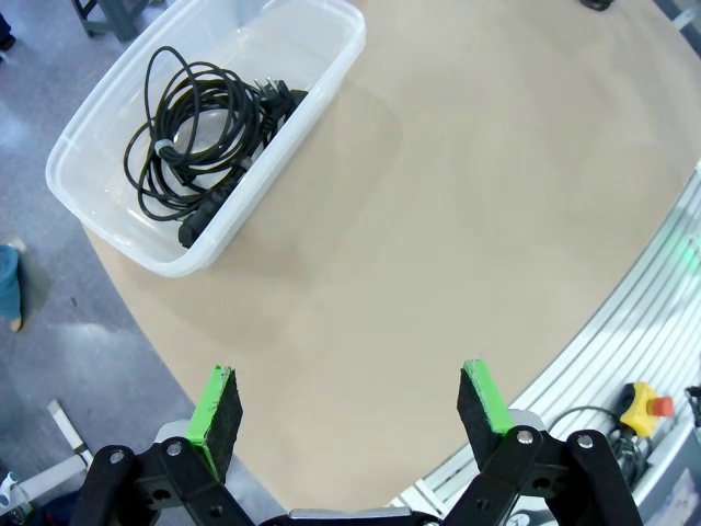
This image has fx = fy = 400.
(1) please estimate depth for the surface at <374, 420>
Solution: The camera is 0.416 m from the surface at <374, 420>.
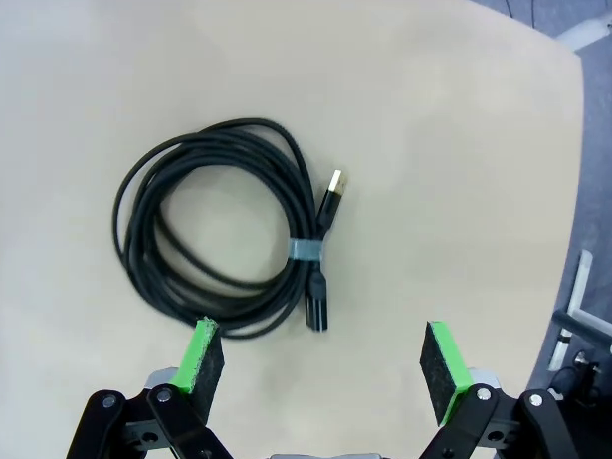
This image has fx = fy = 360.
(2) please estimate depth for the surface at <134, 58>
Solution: The camera is 0.214 m from the surface at <134, 58>.
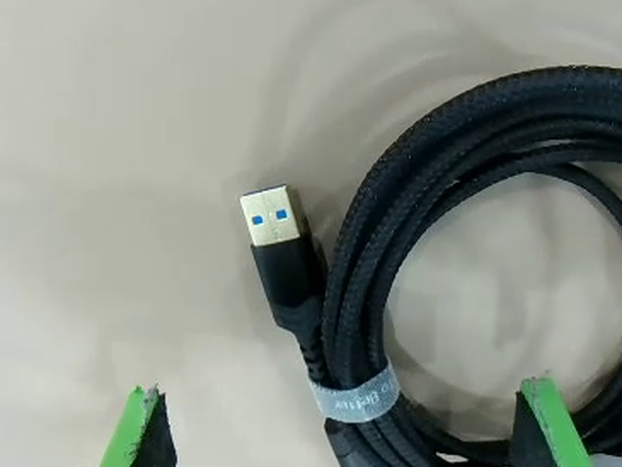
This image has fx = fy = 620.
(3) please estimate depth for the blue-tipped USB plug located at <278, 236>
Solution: The camera is 0.143 m from the blue-tipped USB plug located at <278, 236>.
